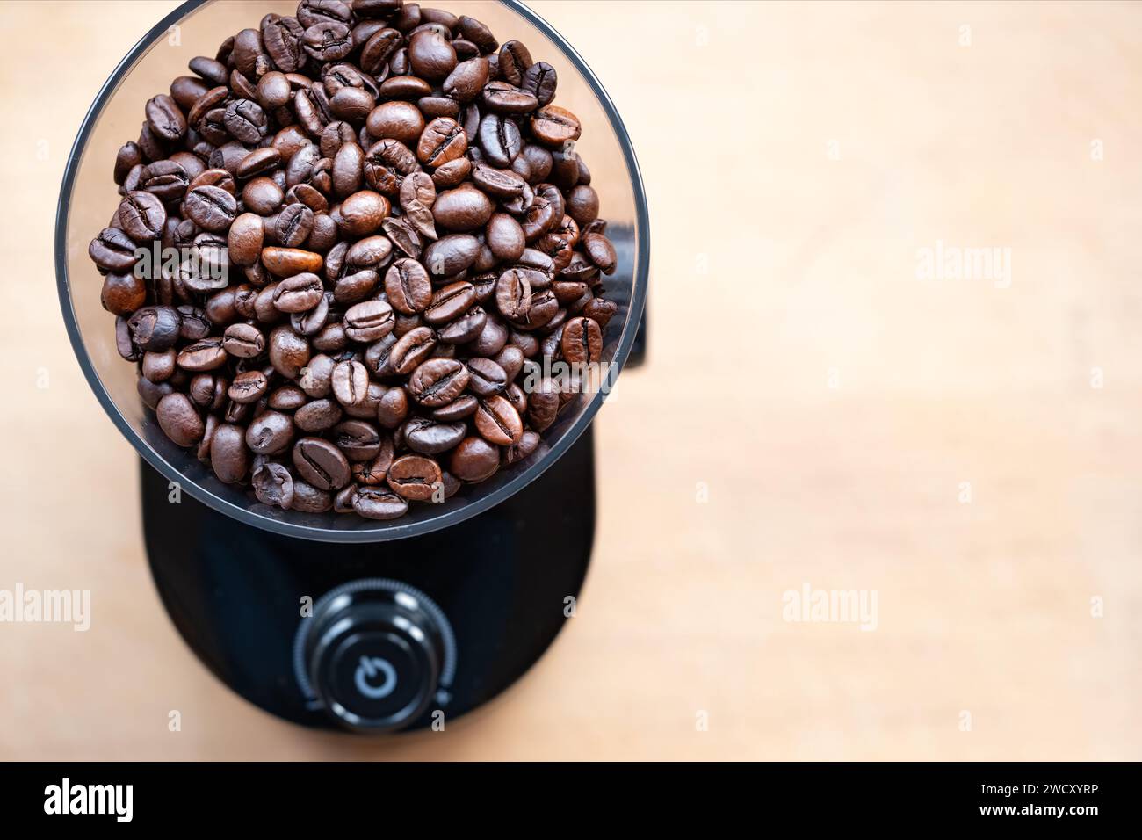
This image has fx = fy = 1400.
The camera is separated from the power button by 342 millimetres.
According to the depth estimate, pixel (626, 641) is 409 millimetres from the camera.
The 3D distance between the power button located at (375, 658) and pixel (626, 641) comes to 93 millimetres.
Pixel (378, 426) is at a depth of 300 millimetres.
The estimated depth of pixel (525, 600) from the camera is 378 millimetres.
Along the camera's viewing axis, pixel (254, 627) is 373 millimetres out.
